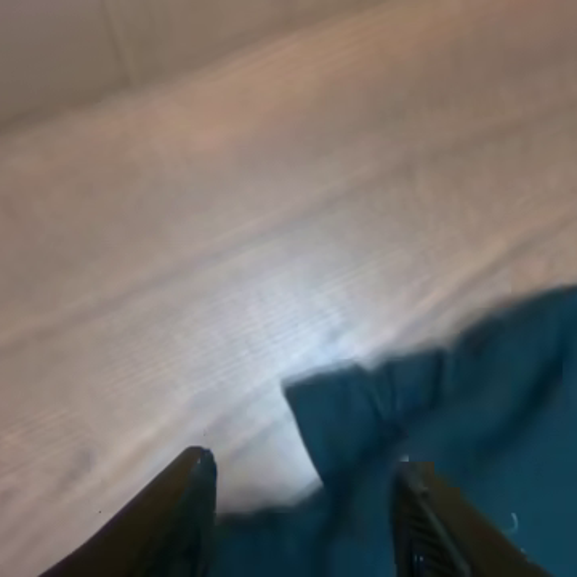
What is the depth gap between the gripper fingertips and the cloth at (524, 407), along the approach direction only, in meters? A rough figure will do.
It's 0.21 m.
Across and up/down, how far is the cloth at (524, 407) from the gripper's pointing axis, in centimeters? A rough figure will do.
Move the gripper 15 cm right and 15 cm down.
